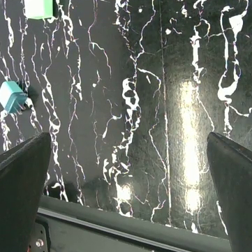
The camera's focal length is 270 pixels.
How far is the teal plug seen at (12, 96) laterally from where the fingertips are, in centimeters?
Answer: left: 20.4 cm
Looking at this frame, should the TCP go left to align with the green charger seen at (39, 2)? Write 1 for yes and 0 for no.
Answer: 1
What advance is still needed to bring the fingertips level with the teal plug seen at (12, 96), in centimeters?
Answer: about 23.5 cm
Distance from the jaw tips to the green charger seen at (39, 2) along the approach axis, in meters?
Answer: about 0.303 m
